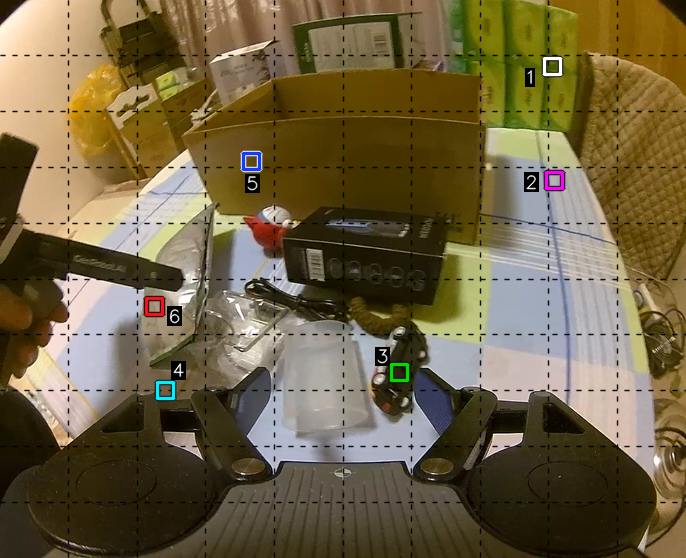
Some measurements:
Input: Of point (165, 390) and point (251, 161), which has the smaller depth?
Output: point (165, 390)
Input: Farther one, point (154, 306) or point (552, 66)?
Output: point (552, 66)
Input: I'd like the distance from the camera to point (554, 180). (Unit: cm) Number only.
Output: 36.0
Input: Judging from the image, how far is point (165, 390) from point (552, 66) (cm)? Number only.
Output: 73.6
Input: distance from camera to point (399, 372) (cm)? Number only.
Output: 20.4
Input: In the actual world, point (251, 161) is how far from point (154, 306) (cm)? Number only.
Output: 18.1
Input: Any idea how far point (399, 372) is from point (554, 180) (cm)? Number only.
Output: 37.2
